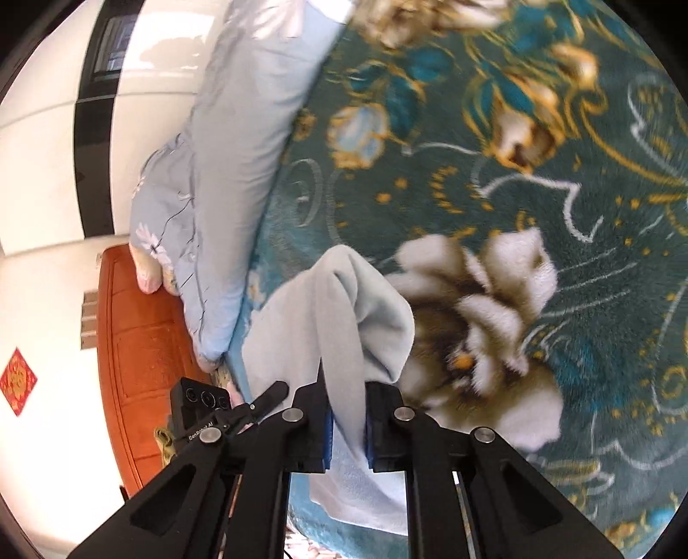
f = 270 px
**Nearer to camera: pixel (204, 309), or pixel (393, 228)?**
I'd say pixel (393, 228).

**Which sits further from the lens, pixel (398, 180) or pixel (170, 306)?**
Pixel (170, 306), by depth.

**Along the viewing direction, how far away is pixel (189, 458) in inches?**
2.1 inches.

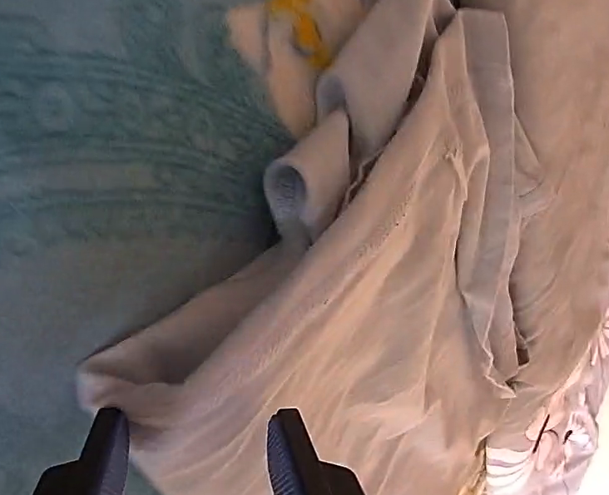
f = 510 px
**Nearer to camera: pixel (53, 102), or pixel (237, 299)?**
I'd say pixel (53, 102).

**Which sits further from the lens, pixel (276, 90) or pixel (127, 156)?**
Pixel (276, 90), by depth.

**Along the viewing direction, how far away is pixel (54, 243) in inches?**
4.0 inches.

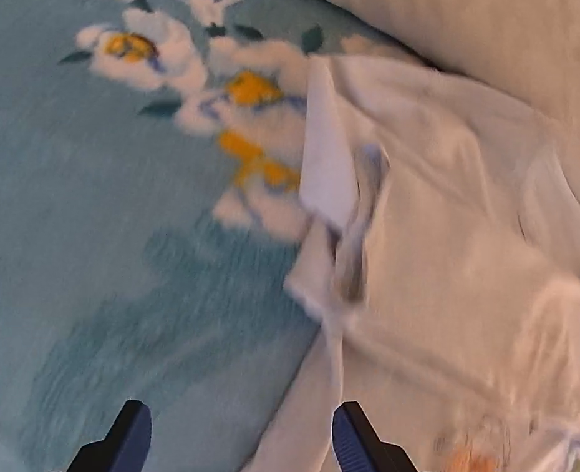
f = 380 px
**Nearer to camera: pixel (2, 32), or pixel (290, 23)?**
I'd say pixel (2, 32).

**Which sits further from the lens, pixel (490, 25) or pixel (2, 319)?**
Pixel (490, 25), by depth.

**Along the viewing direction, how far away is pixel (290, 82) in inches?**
7.9 inches.

